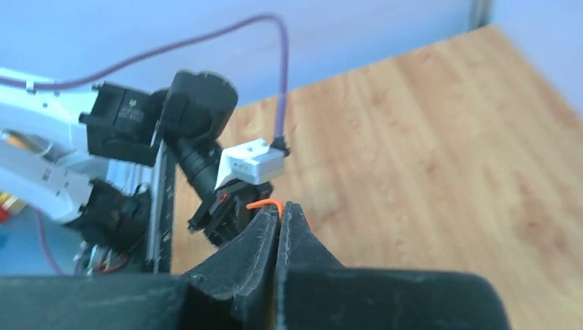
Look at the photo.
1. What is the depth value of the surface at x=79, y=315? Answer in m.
Roughly 0.03 m.
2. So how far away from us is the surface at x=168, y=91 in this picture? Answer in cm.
41 cm from the camera.
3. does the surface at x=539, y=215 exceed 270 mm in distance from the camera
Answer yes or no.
Yes.
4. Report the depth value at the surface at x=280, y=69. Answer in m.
I'd estimate 0.79 m.
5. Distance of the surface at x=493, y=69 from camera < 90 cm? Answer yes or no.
Yes.
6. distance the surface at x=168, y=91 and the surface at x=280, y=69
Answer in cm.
Somewhere around 41 cm.
